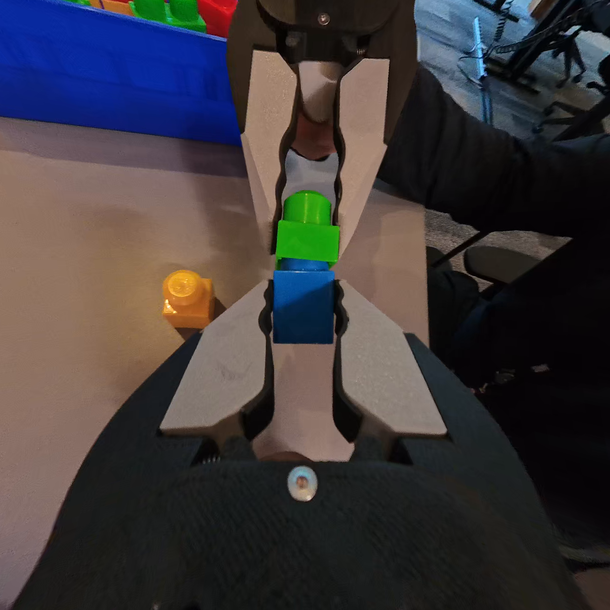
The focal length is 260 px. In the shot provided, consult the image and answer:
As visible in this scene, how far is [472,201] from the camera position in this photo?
13.21 inches

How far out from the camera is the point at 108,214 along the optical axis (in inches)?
9.26

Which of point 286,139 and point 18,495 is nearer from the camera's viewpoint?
point 286,139

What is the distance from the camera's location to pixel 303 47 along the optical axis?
0.447 ft

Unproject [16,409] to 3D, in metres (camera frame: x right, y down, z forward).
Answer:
(-0.199, 0.072, 0.176)

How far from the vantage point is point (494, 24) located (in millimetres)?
2511

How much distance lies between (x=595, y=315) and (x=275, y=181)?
1.223 feet

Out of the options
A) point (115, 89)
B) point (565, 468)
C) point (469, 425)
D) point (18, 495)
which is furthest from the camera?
point (565, 468)

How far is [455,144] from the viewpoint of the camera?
28.9 cm

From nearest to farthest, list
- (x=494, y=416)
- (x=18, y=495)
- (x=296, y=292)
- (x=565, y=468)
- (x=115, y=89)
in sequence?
(x=296, y=292)
(x=18, y=495)
(x=115, y=89)
(x=565, y=468)
(x=494, y=416)

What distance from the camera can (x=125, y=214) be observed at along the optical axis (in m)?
0.239

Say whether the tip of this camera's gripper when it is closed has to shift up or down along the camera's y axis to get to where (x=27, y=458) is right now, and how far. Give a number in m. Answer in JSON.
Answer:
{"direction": "down", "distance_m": 0.116}

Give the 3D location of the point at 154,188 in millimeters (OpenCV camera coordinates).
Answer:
(-150, -116, 255)

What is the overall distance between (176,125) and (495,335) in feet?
1.616

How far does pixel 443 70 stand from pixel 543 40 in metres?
0.719

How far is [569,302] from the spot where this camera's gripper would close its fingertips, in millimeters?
354

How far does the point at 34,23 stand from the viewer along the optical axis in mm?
179

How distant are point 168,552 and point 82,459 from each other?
199mm

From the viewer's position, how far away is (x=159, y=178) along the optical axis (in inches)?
10.24

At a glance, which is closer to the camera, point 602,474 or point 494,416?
point 602,474

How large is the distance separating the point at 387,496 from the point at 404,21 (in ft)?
0.649

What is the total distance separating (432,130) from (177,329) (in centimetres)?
33.1

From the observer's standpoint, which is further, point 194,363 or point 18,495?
point 18,495

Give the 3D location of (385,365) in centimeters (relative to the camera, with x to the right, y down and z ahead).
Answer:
(2.5, 1.9, 8.1)

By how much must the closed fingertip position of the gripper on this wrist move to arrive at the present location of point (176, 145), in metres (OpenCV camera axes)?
(-0.140, -0.159, 0.125)

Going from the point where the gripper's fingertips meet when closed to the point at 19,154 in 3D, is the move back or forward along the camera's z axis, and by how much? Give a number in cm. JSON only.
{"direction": "forward", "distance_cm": 8.1}

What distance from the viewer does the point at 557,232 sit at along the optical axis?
0.351m
